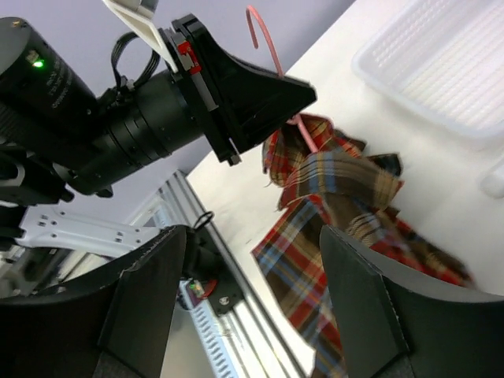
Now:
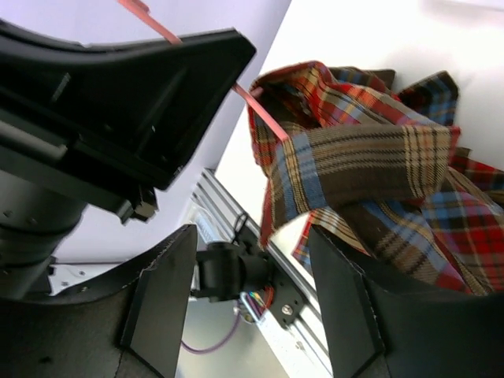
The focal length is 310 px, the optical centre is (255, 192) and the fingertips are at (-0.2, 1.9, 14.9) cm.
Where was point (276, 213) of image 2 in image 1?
[301, 188]
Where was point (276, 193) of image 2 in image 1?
[302, 179]
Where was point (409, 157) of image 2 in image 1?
[377, 186]
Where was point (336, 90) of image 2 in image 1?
[335, 141]
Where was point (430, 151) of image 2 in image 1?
[387, 187]
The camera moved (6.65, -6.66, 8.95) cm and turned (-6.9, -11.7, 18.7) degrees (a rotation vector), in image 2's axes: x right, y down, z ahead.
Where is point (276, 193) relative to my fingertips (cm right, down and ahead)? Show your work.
Match in image 1: (302, 179)
Lens distortion: small
With the camera's turn undone = (302, 179) rotated by (6.9, 11.7, -18.7) degrees = (356, 114)
Disparity in x = 356 − 276 = 80 px
Pixels from centre = 356 − 255 = 101 px
Depth = (focal length × move right − pixels from centre × move ahead) ÷ disparity = (310 × 6.65 − 101 × 8.95) ÷ 80 = (2061.5 − 903.95) ÷ 80 = 1157.55 ÷ 80 = 14.5 cm
Right of the camera = (x − centre x) × depth ÷ focal length = (276 − 255) × 14.5 ÷ 310 = 1.0 cm
Down from the camera = (y − centre y) × depth ÷ focal length = (193 − 192) × 14.5 ÷ 310 = 0.0 cm
From the fingertips = (right, down, depth) − fingertips = (1.0, 0.0, 14.5) − (-0.2, 1.9, 14.9) = (1.2, -1.9, -0.4) cm
If I closed now, would that point be between the fingertips? maybe
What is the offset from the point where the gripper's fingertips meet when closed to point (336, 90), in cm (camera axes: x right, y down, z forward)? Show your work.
Match in image 1: (335, 141)
Lens distortion: small
With the camera's turn undone = (335, 141) rotated by (6.9, 11.7, -18.7) degrees = (380, 60)
Disparity in x = 380 − 336 = 44 px
Pixels from centre = 380 − 255 = 125 px
Depth = (focal length × move right − pixels from centre × move ahead) ÷ disparity = (310 × 6.65 − 125 × 8.95) ÷ 44 = (2061.5 − 1118.75) ÷ 44 = 942.75 ÷ 44 = 21.4 cm
Right of the camera = (x − centre x) × depth ÷ focal length = (336 − 255) × 21.4 ÷ 310 = 5.6 cm
Down from the camera = (y − centre y) × depth ÷ focal length = (90 − 192) × 21.4 ÷ 310 = -7.0 cm
From the fingertips = (right, down, depth) − fingertips = (5.6, -7.0, 21.4) − (-0.2, 1.9, 14.9) = (5.8, -8.9, 6.5) cm
If I closed now, would that point be between the fingertips? no
